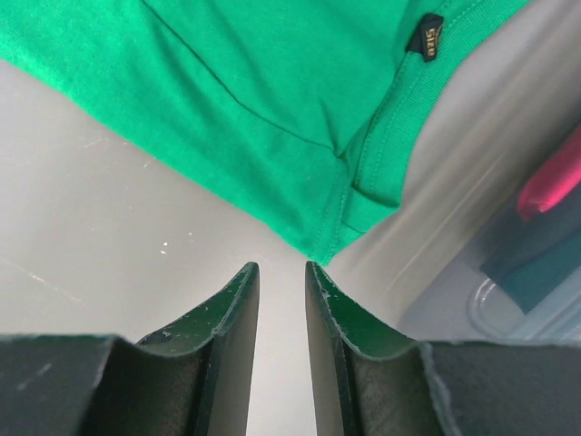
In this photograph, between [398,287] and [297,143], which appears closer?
[297,143]

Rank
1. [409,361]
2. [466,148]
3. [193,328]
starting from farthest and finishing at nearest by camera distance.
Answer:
[466,148], [193,328], [409,361]

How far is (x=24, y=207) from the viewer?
18.0 cm

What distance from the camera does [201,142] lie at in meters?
0.17

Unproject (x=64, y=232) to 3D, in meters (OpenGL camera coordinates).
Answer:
(-0.120, -0.006, -0.187)

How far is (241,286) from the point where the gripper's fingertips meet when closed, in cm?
3.8

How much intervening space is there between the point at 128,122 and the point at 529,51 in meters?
0.19

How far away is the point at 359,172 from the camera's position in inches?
7.25

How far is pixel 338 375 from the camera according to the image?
63mm

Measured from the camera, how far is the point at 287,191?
0.18 m

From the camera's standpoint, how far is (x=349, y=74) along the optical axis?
0.16 m

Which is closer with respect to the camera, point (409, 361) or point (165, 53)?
point (409, 361)

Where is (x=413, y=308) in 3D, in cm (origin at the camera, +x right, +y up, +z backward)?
(7.8, -5.5, -22.4)

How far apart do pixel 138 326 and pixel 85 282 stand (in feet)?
0.13

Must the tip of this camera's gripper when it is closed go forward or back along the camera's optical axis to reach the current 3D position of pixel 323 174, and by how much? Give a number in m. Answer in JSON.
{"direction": "forward", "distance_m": 0.029}

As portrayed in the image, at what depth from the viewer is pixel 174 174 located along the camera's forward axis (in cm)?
18.0

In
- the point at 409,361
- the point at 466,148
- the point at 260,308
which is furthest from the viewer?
the point at 260,308

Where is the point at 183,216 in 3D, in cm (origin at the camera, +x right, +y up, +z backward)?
(-5.7, 0.2, -18.9)

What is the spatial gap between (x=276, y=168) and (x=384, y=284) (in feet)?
0.33

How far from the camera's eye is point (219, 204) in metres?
0.19

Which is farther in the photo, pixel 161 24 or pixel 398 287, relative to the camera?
pixel 398 287

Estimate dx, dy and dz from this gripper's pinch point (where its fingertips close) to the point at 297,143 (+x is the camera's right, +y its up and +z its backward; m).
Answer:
(0.007, 0.057, -0.023)

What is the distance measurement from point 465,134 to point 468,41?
0.04 meters

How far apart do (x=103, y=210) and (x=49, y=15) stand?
0.09m

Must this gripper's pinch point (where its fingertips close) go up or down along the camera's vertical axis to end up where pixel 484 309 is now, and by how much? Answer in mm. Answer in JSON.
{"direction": "down", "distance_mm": 36}

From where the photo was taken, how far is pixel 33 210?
18.1cm
